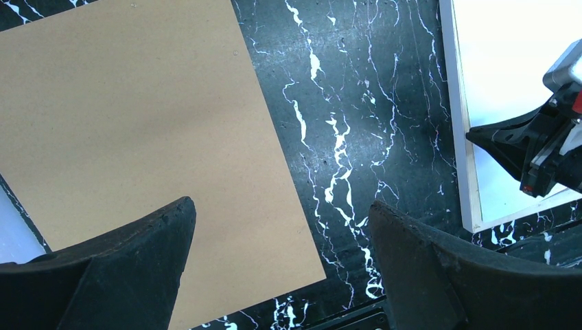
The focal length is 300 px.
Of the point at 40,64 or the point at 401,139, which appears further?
the point at 401,139

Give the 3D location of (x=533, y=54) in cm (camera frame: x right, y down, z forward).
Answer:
(31.9, -14.5, 37.6)

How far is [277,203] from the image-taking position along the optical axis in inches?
14.94

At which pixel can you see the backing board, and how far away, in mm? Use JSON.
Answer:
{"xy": [137, 124], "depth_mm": 333}

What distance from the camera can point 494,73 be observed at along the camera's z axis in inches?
14.80

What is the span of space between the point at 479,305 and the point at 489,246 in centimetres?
47.5

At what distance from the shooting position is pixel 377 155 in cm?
38.3

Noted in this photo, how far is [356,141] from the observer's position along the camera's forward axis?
0.375 m

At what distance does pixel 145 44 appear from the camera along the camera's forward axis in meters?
0.313

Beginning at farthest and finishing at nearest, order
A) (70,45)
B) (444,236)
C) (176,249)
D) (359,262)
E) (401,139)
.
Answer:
(359,262) > (401,139) > (70,45) > (176,249) > (444,236)

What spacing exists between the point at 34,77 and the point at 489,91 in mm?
533

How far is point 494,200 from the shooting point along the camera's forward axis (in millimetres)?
413

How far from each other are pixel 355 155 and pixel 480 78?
7.39 inches

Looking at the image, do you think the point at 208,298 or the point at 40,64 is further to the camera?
the point at 208,298

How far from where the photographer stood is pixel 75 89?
0.315 metres

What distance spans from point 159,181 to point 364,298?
1.090 ft

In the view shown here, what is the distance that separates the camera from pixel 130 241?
0.290 feet

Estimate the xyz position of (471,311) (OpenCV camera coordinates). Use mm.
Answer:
(43, 33, 67)
